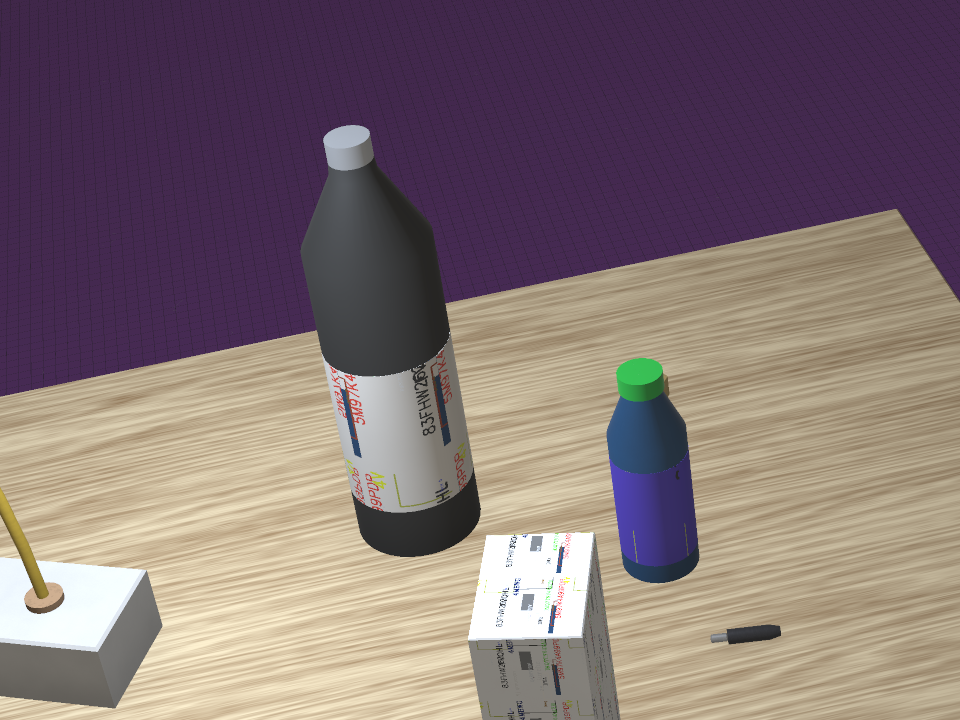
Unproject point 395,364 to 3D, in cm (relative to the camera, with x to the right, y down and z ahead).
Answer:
(-5.5, 0.3, 144.9)

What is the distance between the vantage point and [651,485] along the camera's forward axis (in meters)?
1.435

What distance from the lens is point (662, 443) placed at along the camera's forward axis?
1.421 m

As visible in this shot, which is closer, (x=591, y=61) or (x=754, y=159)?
(x=754, y=159)

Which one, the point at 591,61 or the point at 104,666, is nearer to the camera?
the point at 104,666

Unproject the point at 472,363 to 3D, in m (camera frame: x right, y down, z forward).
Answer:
(-0.006, 0.003, 1.727)

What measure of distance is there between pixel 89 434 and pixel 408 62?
2.616m

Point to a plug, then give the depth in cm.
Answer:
(747, 634), 141.7 cm

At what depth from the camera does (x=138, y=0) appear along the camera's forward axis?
4.662m

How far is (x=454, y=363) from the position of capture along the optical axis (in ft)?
4.906

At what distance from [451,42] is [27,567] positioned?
9.694 ft

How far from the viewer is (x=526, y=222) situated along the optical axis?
370.1cm

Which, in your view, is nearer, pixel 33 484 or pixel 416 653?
pixel 416 653

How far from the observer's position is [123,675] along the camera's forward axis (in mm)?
1459

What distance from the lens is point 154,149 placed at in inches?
161.34

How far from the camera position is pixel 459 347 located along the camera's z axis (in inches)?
68.82

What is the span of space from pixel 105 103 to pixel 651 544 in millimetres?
3006

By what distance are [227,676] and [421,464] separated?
0.629 feet
